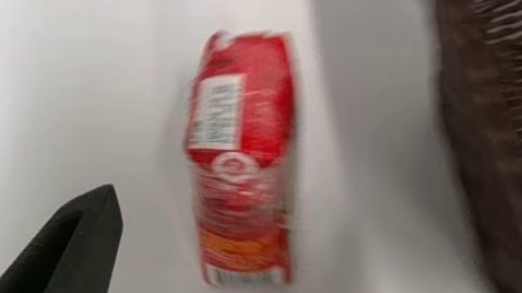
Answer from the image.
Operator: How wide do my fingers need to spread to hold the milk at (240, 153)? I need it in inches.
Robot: 1.2 inches or so.
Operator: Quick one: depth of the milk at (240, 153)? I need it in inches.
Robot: Estimated at 8.2 inches.
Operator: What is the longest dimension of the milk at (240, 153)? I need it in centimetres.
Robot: It's 8.8 centimetres long.
